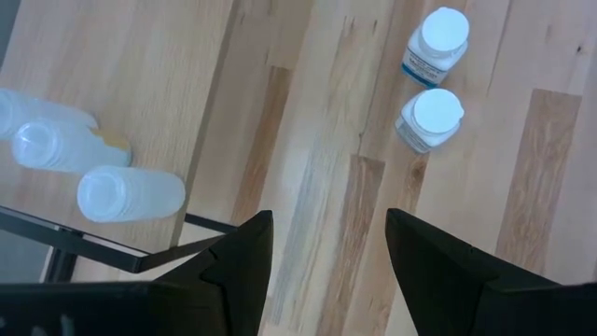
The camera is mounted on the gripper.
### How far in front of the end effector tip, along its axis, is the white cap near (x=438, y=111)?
6.5 inches

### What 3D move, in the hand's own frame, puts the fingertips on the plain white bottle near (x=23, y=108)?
left 7.3 inches, up 1.1 inches, forward 3.6 inches

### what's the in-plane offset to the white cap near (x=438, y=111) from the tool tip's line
right 4.2 inches, up 0.6 inches

